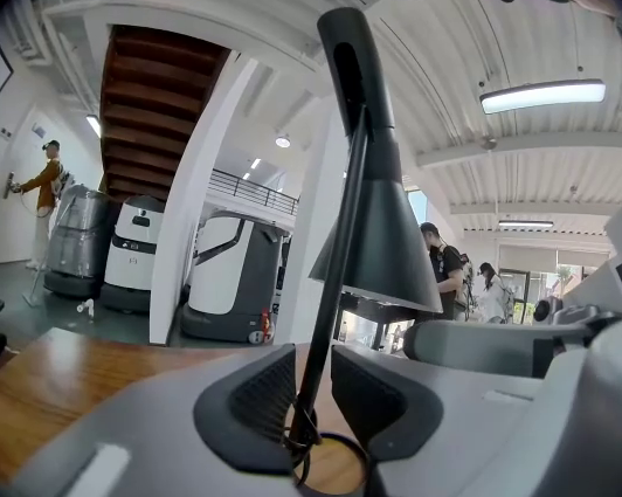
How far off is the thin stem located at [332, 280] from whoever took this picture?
0.1 metres.
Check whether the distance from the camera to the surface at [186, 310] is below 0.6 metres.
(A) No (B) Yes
(A) No
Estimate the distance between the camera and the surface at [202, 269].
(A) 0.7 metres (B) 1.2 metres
(B) 1.2 metres
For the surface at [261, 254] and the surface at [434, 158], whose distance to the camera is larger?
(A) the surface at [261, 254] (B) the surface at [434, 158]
(B) the surface at [434, 158]
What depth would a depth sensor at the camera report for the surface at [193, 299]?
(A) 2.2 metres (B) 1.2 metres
(B) 1.2 metres
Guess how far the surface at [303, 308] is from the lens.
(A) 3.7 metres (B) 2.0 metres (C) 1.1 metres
(C) 1.1 metres
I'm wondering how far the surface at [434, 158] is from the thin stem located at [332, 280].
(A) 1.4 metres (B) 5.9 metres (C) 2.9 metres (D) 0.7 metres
(C) 2.9 metres
